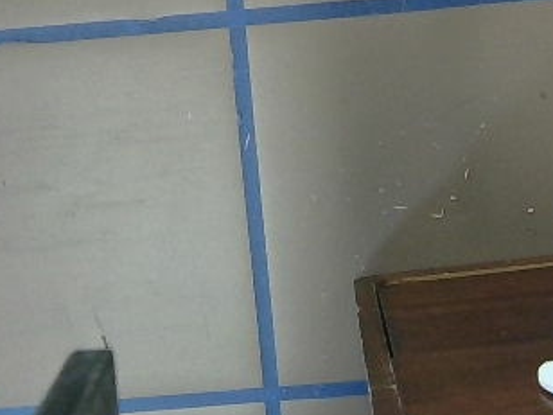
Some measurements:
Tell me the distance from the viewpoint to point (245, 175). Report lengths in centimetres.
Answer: I'd estimate 51 cm.
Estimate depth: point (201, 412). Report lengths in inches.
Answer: Roughly 22 in.
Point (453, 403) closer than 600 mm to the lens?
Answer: Yes.
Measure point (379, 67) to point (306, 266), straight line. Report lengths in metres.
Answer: Just about 0.13 m.
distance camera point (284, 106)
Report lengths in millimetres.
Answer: Somewhere near 496 mm.
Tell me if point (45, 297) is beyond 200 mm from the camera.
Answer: Yes.
